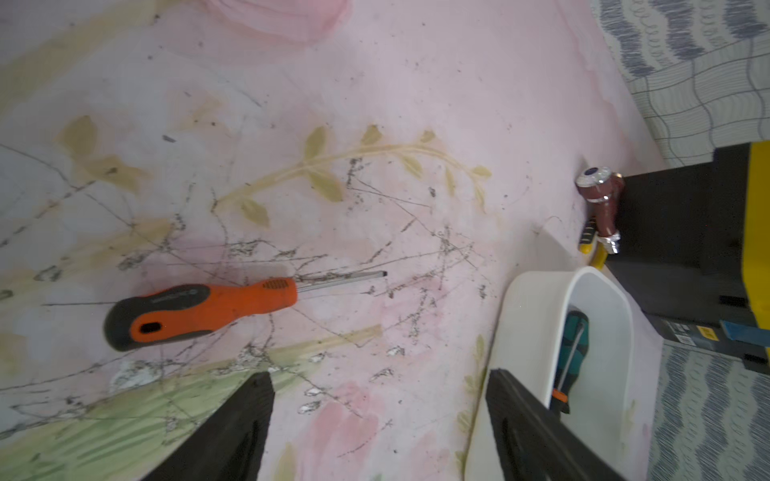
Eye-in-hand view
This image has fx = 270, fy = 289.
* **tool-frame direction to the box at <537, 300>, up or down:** down
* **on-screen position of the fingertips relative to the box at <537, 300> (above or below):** below
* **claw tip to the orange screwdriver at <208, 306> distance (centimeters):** 9.5
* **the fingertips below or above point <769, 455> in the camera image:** above
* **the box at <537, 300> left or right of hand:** right
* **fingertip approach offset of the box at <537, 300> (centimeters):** 13.3
